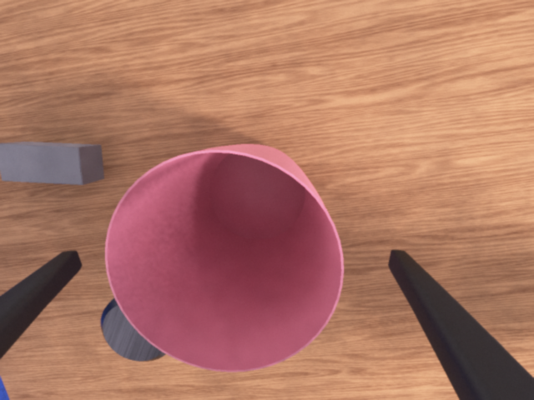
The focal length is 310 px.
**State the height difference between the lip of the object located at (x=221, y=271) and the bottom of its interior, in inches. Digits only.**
6.6

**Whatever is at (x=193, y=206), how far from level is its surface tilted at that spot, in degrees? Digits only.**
86

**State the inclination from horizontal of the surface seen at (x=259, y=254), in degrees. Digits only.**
86

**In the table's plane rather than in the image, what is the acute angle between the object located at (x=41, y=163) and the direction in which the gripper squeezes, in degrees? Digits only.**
3

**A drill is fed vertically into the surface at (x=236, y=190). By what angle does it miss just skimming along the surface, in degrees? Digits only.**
90

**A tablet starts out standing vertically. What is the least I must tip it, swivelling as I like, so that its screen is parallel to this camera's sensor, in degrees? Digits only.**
76

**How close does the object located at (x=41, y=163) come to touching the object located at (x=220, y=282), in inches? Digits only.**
4.4

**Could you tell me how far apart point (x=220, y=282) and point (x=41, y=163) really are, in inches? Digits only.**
8.1

